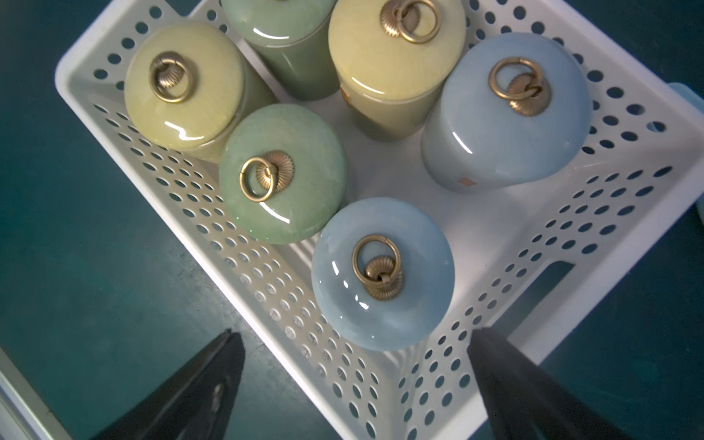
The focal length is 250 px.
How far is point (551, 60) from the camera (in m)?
0.130
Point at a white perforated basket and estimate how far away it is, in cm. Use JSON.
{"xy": [587, 217], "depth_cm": 17.6}
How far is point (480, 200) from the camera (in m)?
0.220
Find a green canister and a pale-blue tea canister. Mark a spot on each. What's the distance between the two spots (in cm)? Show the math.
Green canister: pixel (282, 28), depth: about 15.5 cm
Pale-blue tea canister: pixel (382, 255), depth: about 13.0 cm
Gap in the image plane: about 14.2 cm
Depth gap = 15.5 - 13.0 = 2.5 cm
Straight-line distance = sqrt(gap in the image plane^2 + depth gap^2) = sqrt(14.2^2 + 2.5^2) = 14.4 cm
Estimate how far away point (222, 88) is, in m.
0.150
